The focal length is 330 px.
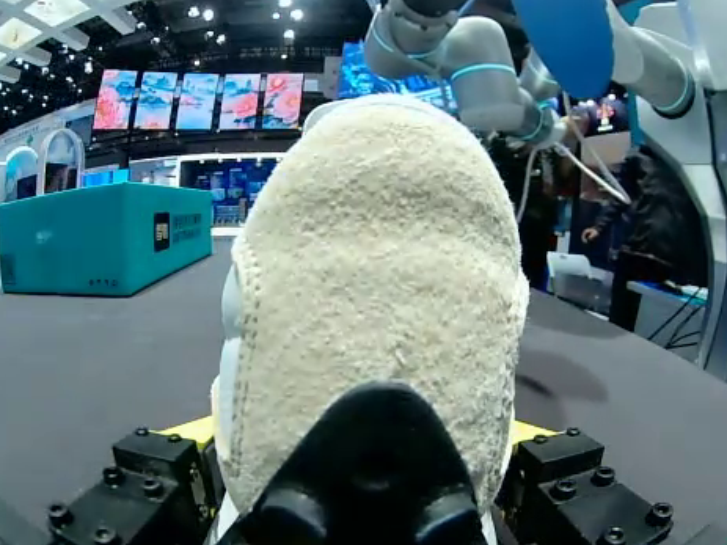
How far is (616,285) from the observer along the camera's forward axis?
1.043 m

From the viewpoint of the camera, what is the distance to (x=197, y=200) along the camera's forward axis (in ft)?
1.840

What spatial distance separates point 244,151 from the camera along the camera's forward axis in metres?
5.187

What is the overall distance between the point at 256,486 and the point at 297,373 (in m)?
0.025

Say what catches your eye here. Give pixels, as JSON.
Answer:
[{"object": "insole", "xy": [555, 2]}]

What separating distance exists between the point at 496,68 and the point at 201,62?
636.9 centimetres

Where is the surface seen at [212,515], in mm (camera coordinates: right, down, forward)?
(-42, 65, 65)

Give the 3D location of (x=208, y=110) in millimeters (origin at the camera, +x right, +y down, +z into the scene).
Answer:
(-2721, -2880, 4892)

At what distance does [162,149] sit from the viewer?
4867 mm

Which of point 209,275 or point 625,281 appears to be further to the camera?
point 625,281

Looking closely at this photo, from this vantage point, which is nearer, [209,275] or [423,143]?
[423,143]

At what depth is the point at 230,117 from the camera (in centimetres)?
500.2

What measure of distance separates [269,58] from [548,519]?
642.1 cm

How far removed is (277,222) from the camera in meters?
0.062

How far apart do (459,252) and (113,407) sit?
190 mm

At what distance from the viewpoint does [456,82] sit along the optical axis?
40.8 centimetres

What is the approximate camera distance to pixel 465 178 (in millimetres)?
63

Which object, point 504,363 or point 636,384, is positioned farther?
point 636,384
